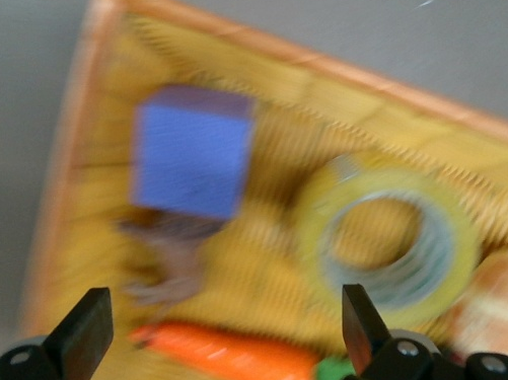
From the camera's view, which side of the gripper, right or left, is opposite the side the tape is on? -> left
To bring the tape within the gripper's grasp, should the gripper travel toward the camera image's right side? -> yes
